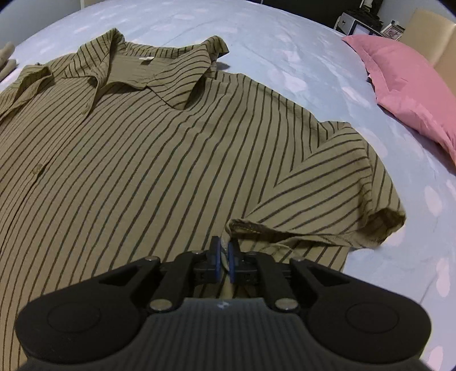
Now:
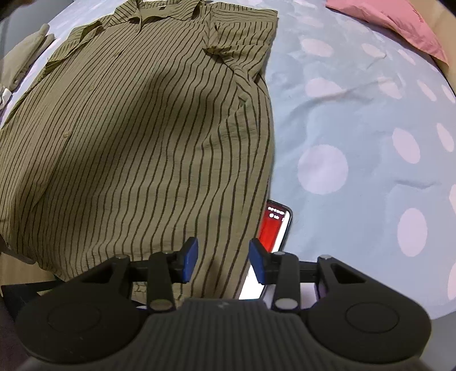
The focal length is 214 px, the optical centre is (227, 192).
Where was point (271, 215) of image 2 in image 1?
out of view
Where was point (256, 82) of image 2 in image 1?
hidden
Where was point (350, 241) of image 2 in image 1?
out of view
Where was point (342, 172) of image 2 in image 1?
out of view
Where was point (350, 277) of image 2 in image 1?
on the gripper
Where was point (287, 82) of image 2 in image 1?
hidden
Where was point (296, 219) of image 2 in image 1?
out of view
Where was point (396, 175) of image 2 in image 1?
out of view
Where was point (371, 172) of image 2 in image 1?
out of view
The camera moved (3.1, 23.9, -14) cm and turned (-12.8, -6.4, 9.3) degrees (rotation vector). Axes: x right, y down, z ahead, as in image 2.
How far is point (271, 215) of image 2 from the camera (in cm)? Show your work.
Match in image 1: out of view, so can't triangulate
Depth by eye ≈ 21.2 cm
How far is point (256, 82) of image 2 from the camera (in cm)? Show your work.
Match in image 1: hidden, so can't triangulate
Depth by eye ≈ 27.1 cm
